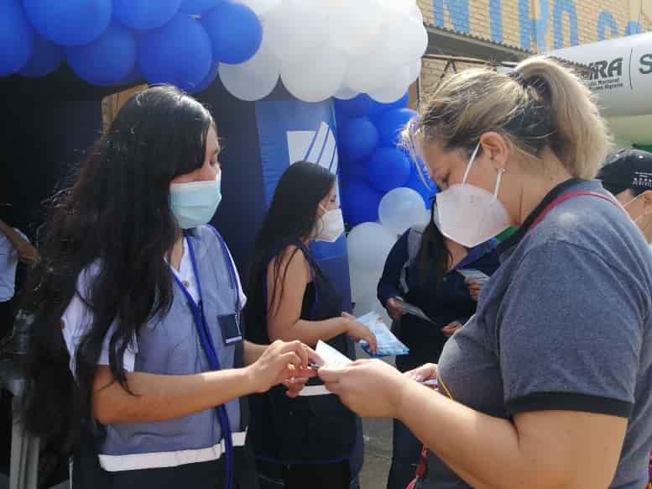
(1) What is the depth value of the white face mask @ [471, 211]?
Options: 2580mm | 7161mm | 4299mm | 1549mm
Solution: 1549mm
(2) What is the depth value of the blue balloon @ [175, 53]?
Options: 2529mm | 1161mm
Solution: 2529mm
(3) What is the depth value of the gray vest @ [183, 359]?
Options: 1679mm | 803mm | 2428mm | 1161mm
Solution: 1679mm
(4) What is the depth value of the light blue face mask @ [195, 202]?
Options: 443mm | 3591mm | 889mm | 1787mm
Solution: 1787mm
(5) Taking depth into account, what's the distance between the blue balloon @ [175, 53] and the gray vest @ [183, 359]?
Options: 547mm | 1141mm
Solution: 1141mm
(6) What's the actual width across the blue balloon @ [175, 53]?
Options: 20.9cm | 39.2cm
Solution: 20.9cm
